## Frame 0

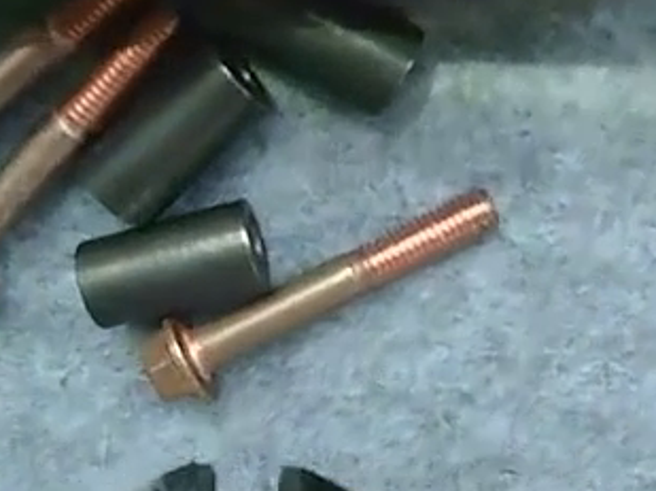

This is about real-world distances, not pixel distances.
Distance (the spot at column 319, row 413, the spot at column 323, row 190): 4.9cm
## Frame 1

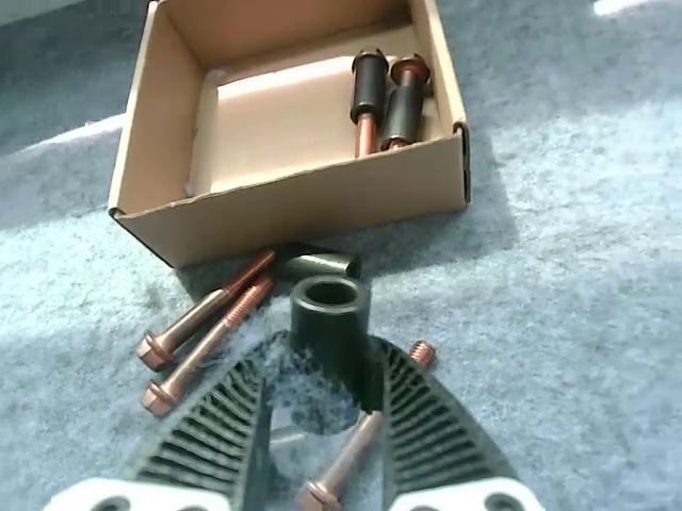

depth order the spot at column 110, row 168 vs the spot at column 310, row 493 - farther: the spot at column 110, row 168
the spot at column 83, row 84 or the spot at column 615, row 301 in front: the spot at column 615, row 301
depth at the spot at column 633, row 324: 18.1cm
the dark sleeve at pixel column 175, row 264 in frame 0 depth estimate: 17.6cm
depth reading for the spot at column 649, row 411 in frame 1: 16.5cm
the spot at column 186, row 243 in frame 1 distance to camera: 22.3cm
